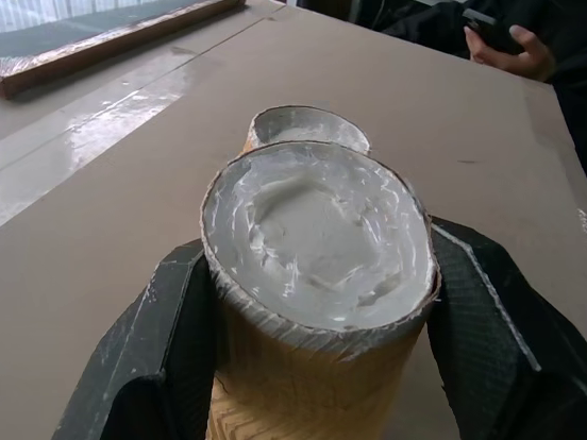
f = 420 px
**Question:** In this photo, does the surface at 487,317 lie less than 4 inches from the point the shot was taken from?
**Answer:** yes

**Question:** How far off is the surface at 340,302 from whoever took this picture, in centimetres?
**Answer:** It's roughly 7.6 centimetres from the lens.

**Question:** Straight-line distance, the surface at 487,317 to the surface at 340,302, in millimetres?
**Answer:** Just about 24 millimetres.

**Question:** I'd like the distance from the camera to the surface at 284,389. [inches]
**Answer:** About 3.1 inches.

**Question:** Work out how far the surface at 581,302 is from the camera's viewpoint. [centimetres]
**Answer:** Its depth is about 25.2 centimetres.

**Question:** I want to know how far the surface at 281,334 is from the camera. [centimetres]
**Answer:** The depth is 7.1 centimetres.

